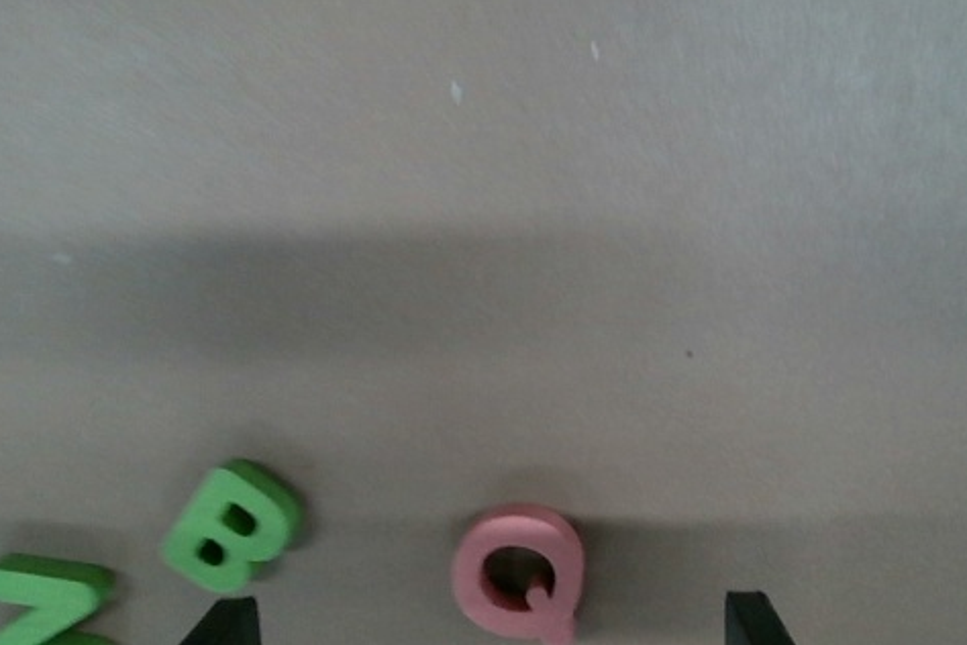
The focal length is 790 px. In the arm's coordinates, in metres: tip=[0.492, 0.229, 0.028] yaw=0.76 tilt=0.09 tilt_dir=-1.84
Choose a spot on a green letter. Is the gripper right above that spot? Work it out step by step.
Green letter: at (239, 521)
Going straight down, the gripper lands at: (508, 548)
Error right in the picture ≈ -0.069 m
Error up in the picture ≈ 0.005 m
Picture right, in the arm's axes = (cos(yaw), sin(yaw)) = (cos(0.76), sin(0.76)) = (0.725, 0.689)
Picture up, in the arm's axes = (-sin(yaw), cos(yaw)) = (-0.689, 0.725)
Move = error right × picture right + error up × picture up = -0.069 × (0.725, 0.689) + 0.005 × (-0.689, 0.725) = (-0.053, -0.044) m
Target = tip + move = (0.492, 0.229) + (-0.053, -0.044) = (0.439, 0.185) m
Distance to move = √((-0.053)² + (-0.044)²) = 0.069 m
Lined up (within 0.02 m)? 0.069 ≥ 0.02, so no
